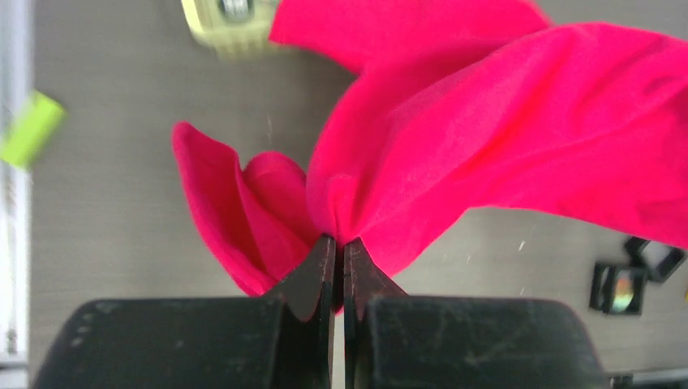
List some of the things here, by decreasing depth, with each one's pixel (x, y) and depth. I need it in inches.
black plastic part: [660, 272]; 20.3 in
black plastic part: [605, 277]; 19.7 in
pale yellow container: [206, 19]; 14.8 in
green block: [31, 130]; 13.9 in

